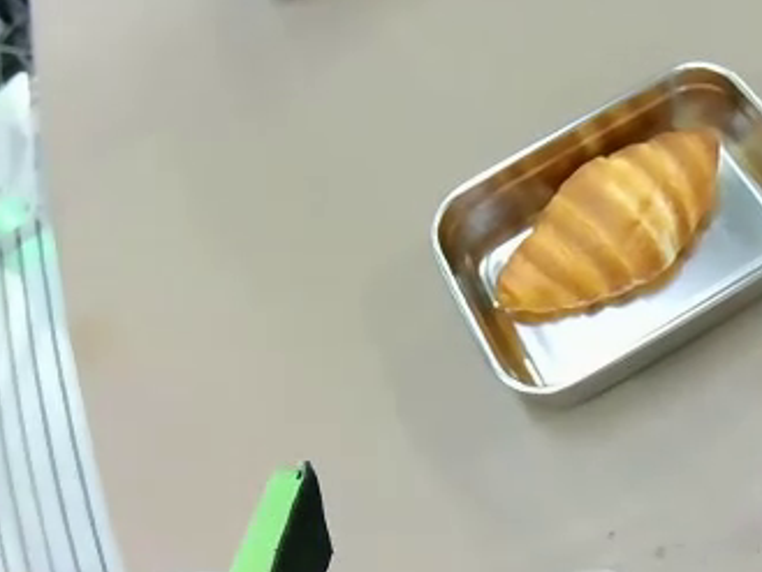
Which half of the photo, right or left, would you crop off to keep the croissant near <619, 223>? left
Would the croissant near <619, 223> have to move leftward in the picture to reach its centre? yes
